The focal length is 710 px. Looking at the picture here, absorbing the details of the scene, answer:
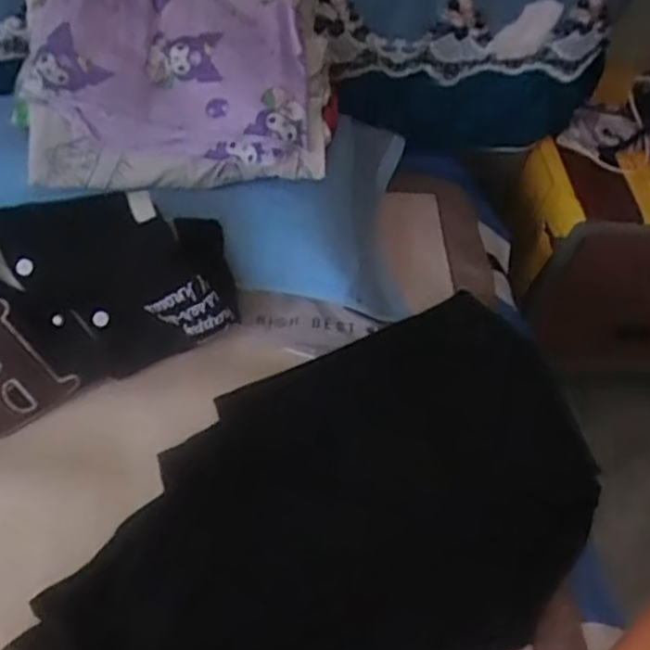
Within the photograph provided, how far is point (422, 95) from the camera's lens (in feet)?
2.923

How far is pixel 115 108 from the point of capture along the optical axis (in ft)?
2.335

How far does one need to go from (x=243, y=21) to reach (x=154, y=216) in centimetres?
23.0

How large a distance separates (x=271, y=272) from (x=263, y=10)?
274mm

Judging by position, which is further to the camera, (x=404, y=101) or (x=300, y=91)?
(x=404, y=101)

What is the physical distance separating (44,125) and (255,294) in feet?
0.905

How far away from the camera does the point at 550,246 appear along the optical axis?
3.400 ft

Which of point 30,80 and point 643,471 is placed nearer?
point 30,80

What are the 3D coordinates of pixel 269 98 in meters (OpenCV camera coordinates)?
(-0.057, -0.230, 0.719)

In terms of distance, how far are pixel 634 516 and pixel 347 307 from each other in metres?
0.808

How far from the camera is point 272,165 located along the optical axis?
2.428 feet

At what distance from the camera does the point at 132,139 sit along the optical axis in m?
0.728

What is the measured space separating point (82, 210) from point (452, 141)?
0.566m

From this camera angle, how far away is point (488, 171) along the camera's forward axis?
3.286 ft

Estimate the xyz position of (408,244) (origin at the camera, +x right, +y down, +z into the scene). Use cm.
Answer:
(10.2, -9.9, 87.1)

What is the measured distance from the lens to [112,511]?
65.6 cm

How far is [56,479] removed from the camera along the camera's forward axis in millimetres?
658

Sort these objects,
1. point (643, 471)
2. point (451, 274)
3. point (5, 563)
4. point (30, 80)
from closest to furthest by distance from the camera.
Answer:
point (5, 563)
point (30, 80)
point (451, 274)
point (643, 471)

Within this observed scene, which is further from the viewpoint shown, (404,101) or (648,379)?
(648,379)

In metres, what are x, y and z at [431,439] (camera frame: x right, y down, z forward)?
(0.115, 0.124, 0.773)

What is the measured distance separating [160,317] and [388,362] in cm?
24.2

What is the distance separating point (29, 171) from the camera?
0.747 metres

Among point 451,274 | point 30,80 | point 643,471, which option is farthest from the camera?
point 643,471
